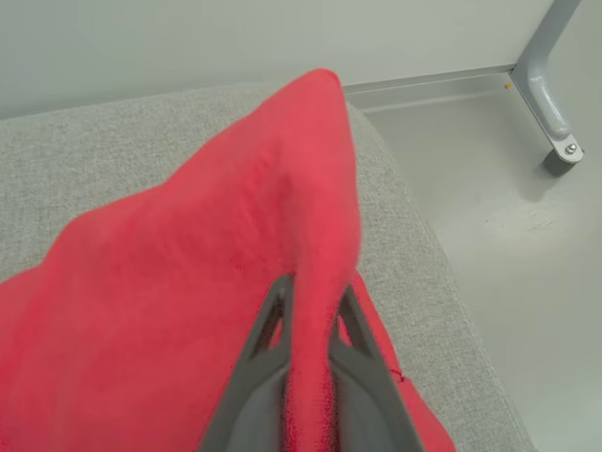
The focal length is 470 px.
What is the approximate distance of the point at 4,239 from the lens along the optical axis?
0.805 ft

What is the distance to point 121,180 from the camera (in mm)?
264

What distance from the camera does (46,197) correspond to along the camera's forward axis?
260 mm

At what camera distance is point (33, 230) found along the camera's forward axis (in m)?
0.250
